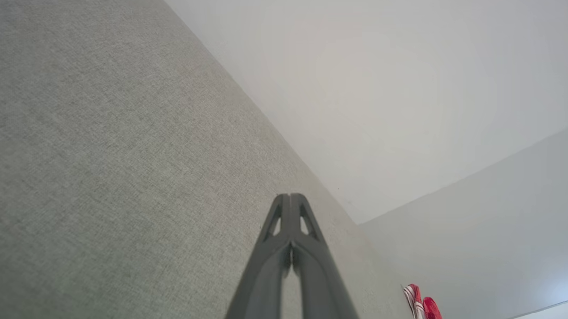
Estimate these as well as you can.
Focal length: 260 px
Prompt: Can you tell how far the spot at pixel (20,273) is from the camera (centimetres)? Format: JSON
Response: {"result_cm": 12.2}

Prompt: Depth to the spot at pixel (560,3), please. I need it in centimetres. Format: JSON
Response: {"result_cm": 39.9}

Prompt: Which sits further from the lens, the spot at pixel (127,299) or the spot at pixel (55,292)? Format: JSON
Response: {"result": "spot at pixel (127,299)"}

